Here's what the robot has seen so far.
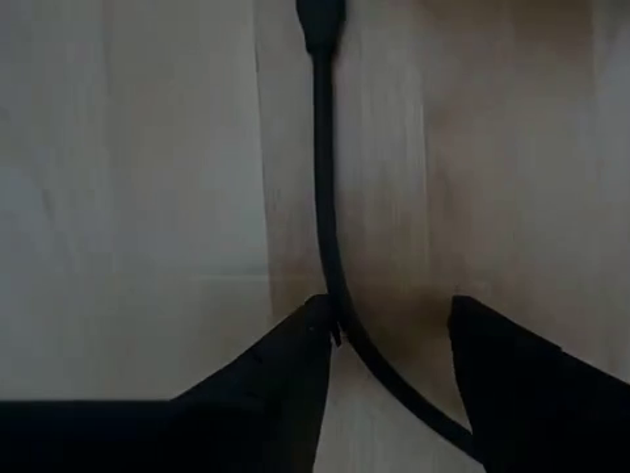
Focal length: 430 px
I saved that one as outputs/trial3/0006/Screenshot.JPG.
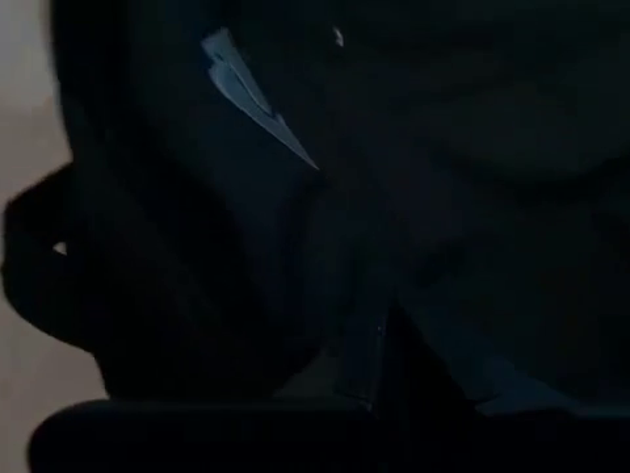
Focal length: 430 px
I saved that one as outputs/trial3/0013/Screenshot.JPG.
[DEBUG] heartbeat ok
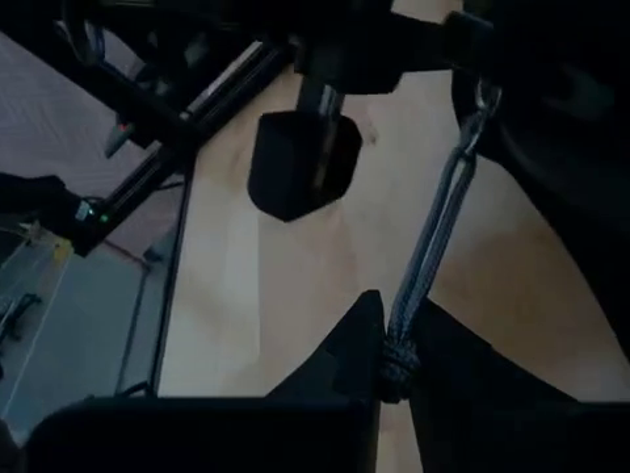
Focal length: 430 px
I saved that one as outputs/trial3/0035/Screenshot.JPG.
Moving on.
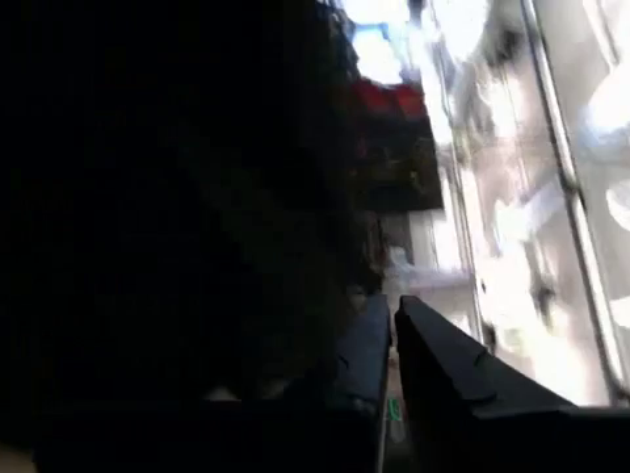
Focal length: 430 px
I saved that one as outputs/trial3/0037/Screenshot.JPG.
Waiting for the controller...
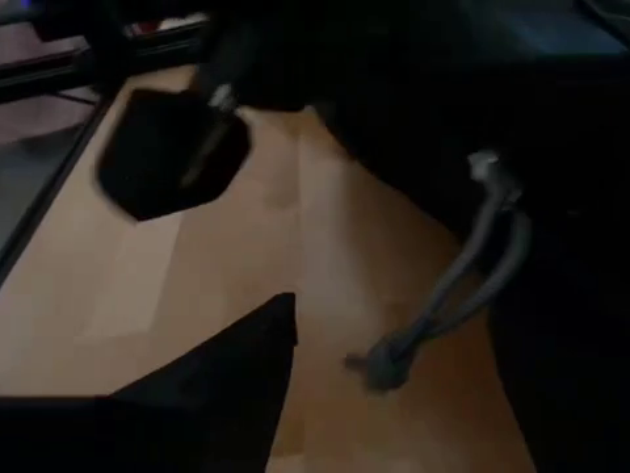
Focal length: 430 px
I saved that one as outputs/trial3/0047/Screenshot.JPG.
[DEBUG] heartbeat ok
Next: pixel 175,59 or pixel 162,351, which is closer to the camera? pixel 162,351
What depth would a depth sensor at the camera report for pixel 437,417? 17.8 cm
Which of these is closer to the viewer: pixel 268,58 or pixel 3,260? pixel 268,58
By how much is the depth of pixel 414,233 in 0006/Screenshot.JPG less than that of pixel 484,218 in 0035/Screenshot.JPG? 10.8 cm
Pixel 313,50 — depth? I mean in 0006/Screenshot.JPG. 10.8 cm
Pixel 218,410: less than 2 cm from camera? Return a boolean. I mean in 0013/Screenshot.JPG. false
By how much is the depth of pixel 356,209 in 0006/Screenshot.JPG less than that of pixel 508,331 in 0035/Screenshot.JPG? 6.9 cm
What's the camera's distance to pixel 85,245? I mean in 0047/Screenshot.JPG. 31.6 cm
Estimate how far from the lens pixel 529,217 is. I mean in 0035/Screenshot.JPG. 19.8 cm
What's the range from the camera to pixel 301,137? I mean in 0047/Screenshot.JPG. 34.9 cm
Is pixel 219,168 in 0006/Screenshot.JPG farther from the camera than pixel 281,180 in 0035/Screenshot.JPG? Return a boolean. false
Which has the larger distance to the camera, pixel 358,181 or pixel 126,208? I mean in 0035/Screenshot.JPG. pixel 126,208
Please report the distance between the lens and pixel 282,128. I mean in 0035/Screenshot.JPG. 16.9 cm
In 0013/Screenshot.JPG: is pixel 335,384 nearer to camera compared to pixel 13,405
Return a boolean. true
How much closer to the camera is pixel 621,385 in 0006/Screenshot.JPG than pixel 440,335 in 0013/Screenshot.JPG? 2.0 cm
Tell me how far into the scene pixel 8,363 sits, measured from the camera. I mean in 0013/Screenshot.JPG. 20.2 cm
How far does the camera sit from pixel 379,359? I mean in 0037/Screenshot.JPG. 6.9 cm
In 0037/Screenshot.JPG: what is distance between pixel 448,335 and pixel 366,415 4.7 cm
